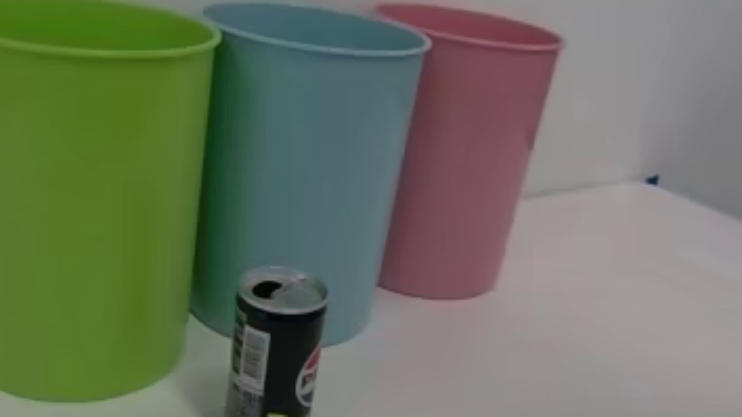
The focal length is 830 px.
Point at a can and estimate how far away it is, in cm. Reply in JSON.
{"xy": [279, 365], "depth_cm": 45.9}
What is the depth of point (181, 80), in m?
0.459
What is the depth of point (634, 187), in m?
1.079
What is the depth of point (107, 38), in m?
0.564
